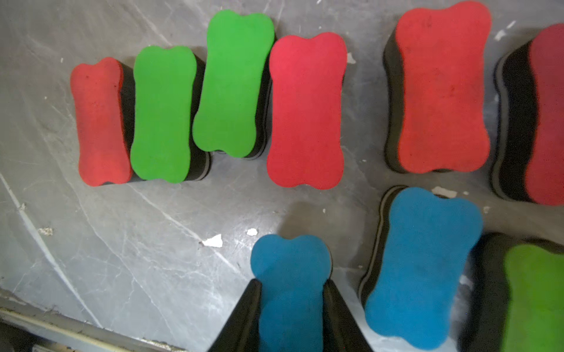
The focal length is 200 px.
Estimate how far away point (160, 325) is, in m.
0.14
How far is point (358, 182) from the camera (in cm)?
11.6
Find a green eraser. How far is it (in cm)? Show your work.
Position in the image: (239, 35)
Edges: (203, 80), (264, 87)
Span in pixels = √((264 − 203)² + (87 − 80)²) = 61 px
Physical span ≈ 3.5 cm
Distance = focal length × physical span / span in pixels = 200 × 3.5 / 61 = 11.5 cm
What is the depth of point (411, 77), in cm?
9.2
